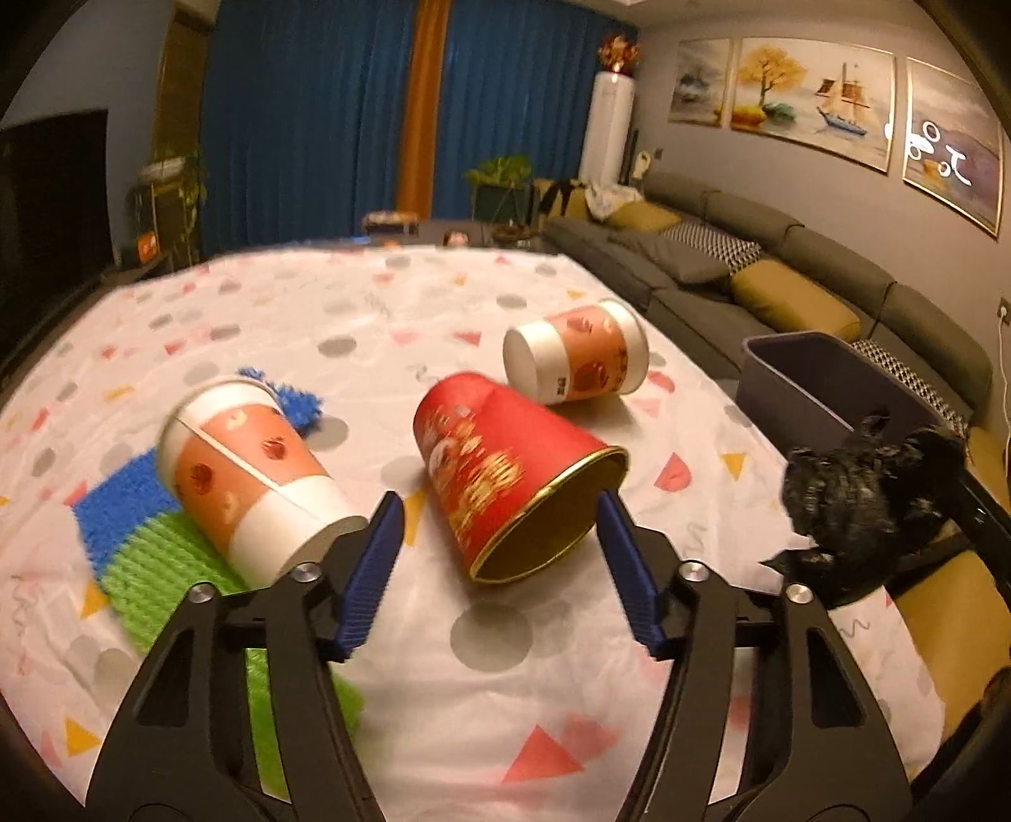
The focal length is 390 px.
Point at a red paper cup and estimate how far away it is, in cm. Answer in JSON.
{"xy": [517, 478], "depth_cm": 13.2}
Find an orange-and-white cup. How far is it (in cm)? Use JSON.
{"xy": [237, 466], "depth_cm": 11.0}
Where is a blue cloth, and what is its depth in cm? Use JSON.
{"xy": [317, 126], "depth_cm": 216.3}
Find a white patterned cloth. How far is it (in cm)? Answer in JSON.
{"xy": [510, 700], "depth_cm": 11.3}
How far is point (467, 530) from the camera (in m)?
0.135
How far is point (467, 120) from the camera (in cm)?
248.3
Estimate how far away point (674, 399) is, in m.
0.296
